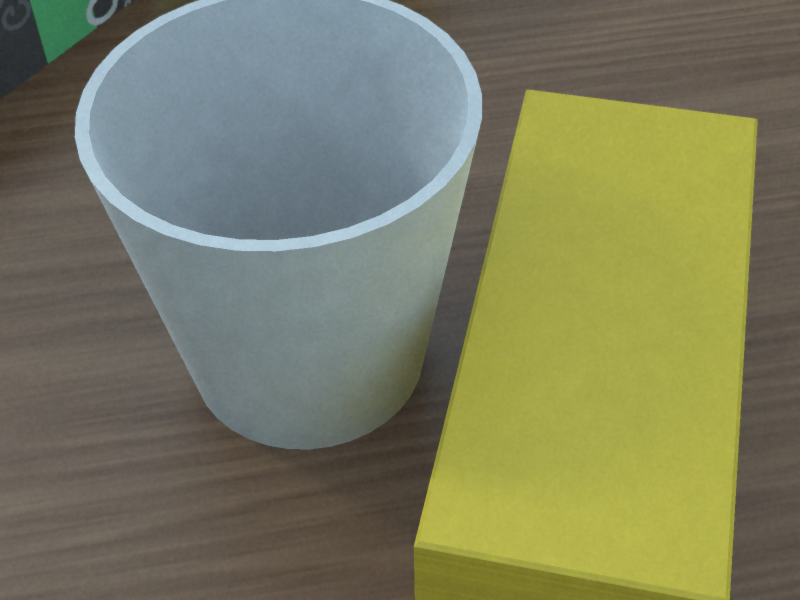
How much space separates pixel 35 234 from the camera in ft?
1.203

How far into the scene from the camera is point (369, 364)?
11.36 inches

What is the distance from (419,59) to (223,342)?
0.080 m

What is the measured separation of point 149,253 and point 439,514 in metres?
0.079

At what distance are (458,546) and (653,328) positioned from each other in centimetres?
7.1

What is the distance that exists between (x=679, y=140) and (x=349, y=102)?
0.084 metres

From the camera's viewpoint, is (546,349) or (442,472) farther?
(546,349)

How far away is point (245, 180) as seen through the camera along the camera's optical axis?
0.327 meters

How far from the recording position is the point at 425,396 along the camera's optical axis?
0.325 m

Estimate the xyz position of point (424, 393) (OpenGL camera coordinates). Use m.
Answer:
(0.006, -0.024, -0.326)

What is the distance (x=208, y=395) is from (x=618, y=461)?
0.107 meters

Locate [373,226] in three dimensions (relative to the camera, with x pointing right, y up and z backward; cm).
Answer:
(-0.5, 1.4, -24.6)

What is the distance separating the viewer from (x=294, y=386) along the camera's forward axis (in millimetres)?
287

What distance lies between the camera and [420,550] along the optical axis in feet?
0.807

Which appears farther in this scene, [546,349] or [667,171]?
[667,171]

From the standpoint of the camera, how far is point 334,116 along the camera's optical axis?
318 millimetres

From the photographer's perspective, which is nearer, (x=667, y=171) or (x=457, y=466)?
(x=457, y=466)

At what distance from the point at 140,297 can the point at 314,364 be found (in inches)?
3.50

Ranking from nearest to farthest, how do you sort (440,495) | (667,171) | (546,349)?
1. (440,495)
2. (546,349)
3. (667,171)

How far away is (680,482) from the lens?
0.253 meters

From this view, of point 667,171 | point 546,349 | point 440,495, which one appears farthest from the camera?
point 667,171

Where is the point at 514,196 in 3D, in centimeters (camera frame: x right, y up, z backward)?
(2.8, 2.5, -30.8)

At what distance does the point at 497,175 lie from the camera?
0.379 meters
